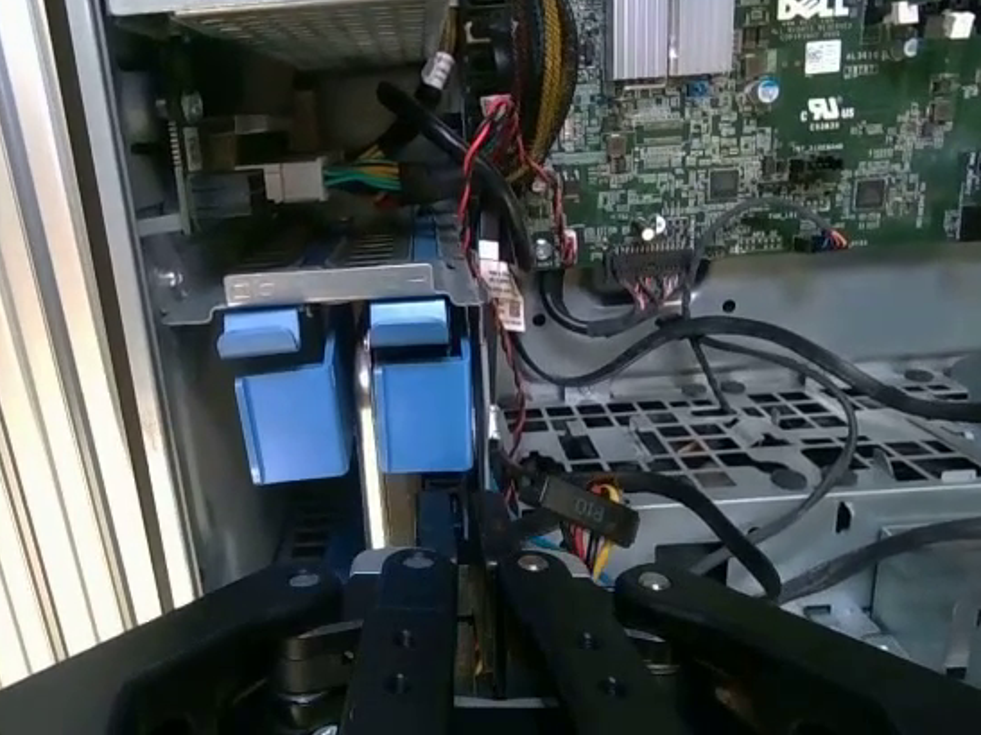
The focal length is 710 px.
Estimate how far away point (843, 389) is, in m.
0.300
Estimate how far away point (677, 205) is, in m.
0.282
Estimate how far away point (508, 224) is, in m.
0.208
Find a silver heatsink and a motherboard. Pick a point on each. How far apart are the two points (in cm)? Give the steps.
Silver heatsink: at (671, 0), depth ~ 25.7 cm
Motherboard: at (779, 45), depth ~ 26.6 cm
Gap across the image ~ 4.6 cm
Depth gap = 26.6 - 25.7 = 0.9 cm
Straight-line distance = sqrt(gap across the image**2 + depth gap**2) = sqrt(4.6**2 + 0.9**2) = 4.7 cm
